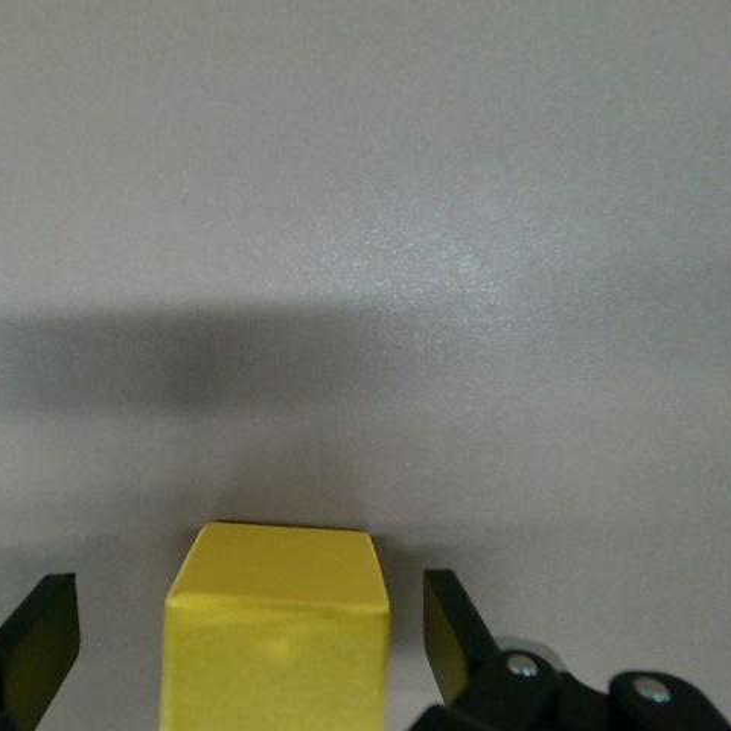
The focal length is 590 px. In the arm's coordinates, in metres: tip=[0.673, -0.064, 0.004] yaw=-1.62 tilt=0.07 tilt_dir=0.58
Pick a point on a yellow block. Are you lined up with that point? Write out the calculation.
Yellow block: at (277, 612)
Going straight down, the gripper lands at: (251, 582)
Gap right in the picture ≈ 0.010 m
Gap up in the picture ≈ 0.008 m, after correcting for the viewing angle (in raw pixels, the point is below the landing spot)
Picture right, in the arm's axes = (cos(yaw), sin(yaw)) = (cos(-1.62), sin(-1.62)) = (-0.049, -0.999)
Picture up, in the arm's axes = (-sin(yaw), cos(yaw)) = (0.999, -0.049)
Move = gap right · picture right + gap up · picture up = 0.010 · (-0.049, -0.999) + 0.008 · (0.999, -0.049) = (0.008, -0.010) m
Goal = tip + move = (0.673, -0.064) + (0.008, -0.010) = (0.681, -0.074) m
Distance to move = √(0.008² + (-0.010)²) = 0.013 m
Lined up (within 0.02 m)? 0.013 < 0.02, so yes
